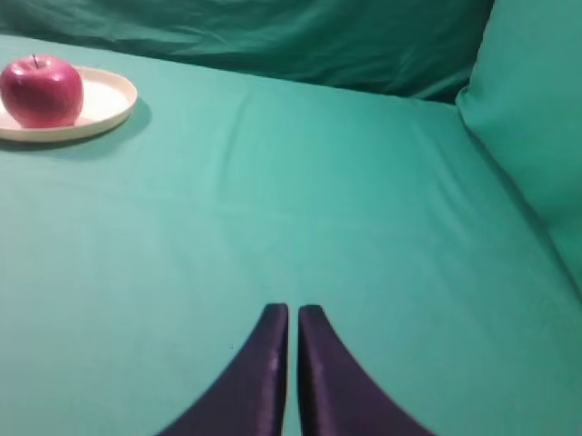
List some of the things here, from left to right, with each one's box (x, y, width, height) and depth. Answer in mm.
beige plate: [0, 66, 137, 77]; 573 mm
red apple: [0, 54, 83, 74]; 447 mm

